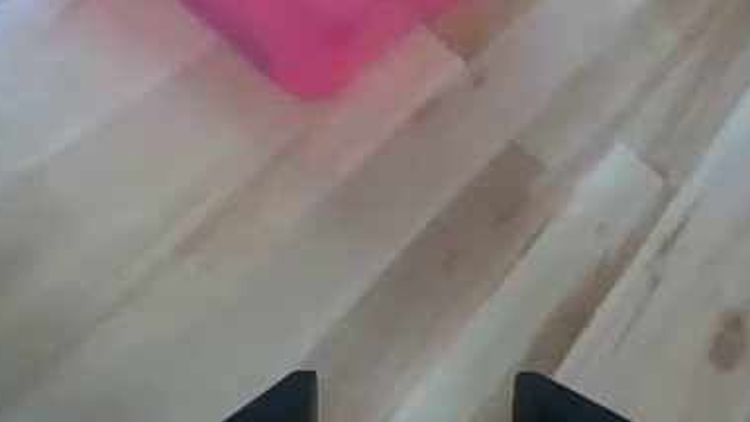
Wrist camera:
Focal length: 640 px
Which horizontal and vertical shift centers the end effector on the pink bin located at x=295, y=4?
40 millimetres to the left, 78 millimetres up
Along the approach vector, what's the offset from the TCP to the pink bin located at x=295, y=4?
About 187 millimetres
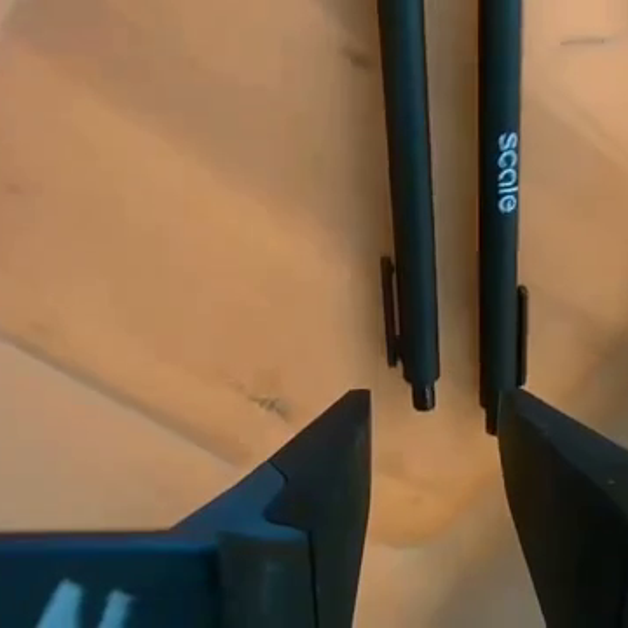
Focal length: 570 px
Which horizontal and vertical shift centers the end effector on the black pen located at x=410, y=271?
5 millimetres to the left, 16 millimetres up
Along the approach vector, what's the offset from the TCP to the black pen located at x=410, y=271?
About 43 millimetres
